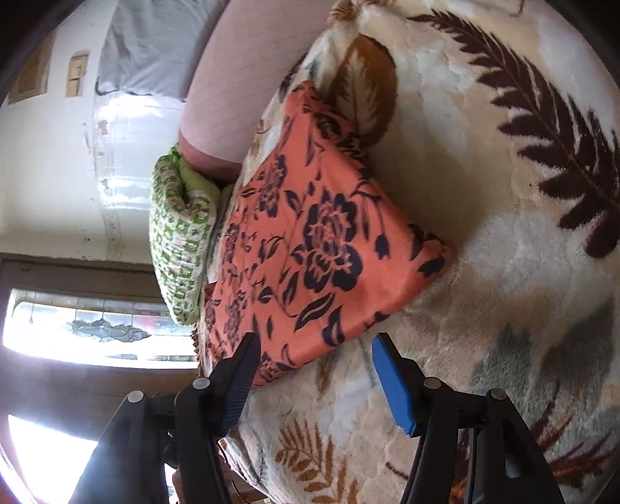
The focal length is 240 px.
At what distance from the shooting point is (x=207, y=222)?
521 mm

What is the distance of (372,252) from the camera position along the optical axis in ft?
0.387

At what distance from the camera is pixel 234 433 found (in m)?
0.357

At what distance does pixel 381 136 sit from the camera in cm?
15.1

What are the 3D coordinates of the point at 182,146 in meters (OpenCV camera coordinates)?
(-0.359, -0.345, 0.513)

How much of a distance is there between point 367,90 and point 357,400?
24.9cm

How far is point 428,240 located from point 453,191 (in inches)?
1.45

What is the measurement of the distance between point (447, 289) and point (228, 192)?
57.9cm

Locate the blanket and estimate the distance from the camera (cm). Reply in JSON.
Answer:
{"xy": [504, 194], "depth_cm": 8.0}

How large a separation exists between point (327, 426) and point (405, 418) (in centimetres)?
12.8

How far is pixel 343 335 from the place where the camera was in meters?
0.142

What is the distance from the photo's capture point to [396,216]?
0.104 metres

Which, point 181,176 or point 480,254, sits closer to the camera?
point 480,254

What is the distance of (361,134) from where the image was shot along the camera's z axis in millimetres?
169

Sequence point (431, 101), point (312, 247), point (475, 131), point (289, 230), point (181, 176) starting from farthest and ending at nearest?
point (181, 176) → point (289, 230) → point (312, 247) → point (431, 101) → point (475, 131)

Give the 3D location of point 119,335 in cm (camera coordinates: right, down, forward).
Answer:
(-100.1, 32.6, 89.4)

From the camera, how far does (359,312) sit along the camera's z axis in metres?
0.131

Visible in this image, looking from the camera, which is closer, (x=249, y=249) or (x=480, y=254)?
(x=480, y=254)

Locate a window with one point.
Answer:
[97,333]
